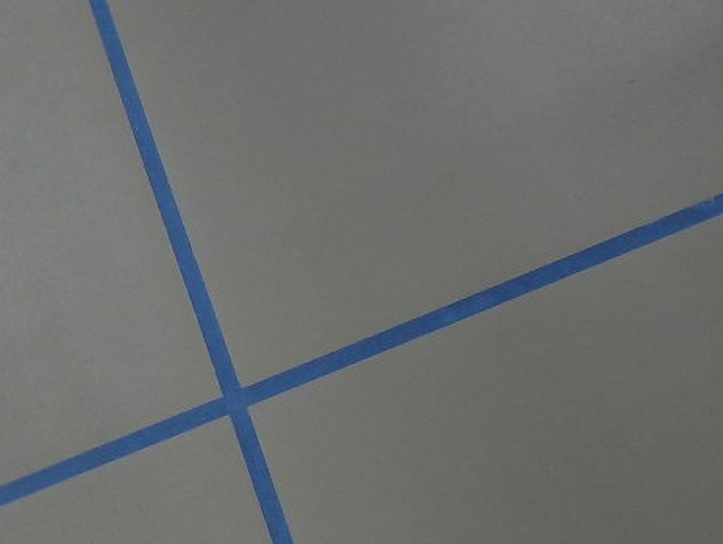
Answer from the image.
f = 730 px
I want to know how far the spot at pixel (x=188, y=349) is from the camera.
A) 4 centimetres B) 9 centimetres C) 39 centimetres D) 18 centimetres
C)

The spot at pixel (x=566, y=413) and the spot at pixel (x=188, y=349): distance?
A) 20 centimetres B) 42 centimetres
A)

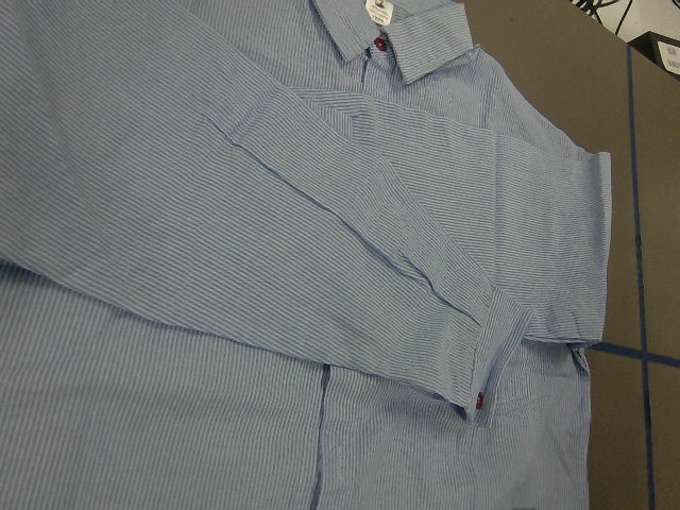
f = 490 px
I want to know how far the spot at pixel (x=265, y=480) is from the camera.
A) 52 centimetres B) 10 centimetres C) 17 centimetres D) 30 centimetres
D)

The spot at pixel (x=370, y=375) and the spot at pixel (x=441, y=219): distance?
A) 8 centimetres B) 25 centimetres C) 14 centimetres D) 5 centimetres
C)

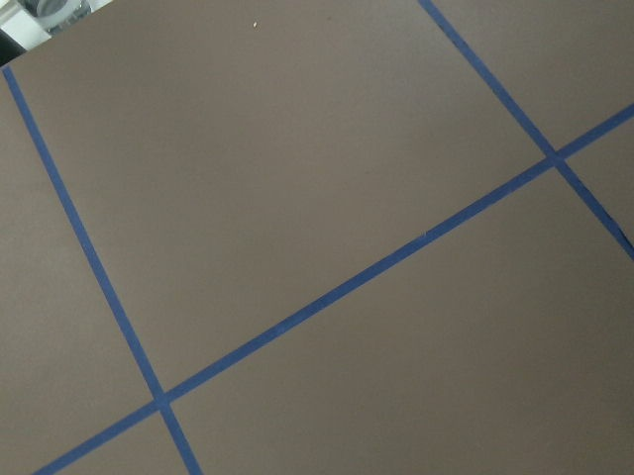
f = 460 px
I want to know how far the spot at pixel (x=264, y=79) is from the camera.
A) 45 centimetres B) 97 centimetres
A)

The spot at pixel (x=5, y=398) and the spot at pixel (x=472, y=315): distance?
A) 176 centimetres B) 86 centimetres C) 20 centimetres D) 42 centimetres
D)

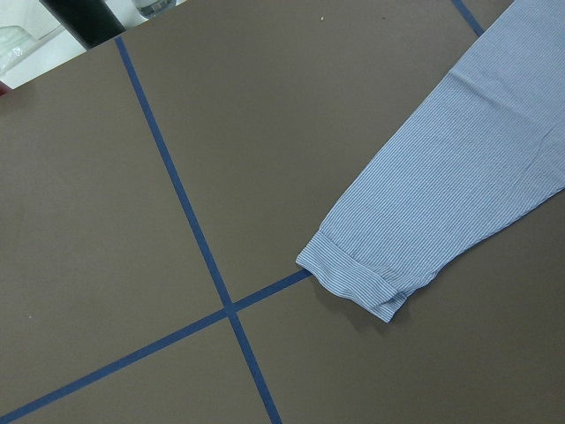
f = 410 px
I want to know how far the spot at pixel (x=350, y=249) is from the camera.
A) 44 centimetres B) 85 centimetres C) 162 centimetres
A)

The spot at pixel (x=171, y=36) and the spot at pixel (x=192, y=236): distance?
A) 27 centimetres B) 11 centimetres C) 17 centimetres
A)

